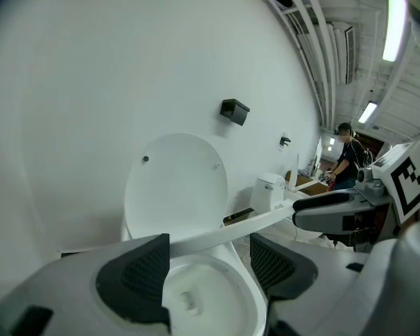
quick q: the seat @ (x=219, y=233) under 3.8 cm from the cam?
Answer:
No.
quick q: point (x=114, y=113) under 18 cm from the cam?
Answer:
No.
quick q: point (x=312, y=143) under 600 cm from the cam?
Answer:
Yes.
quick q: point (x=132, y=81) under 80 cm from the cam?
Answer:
Yes.
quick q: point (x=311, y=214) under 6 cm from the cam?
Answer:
No.
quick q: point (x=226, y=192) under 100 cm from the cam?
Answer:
Yes.
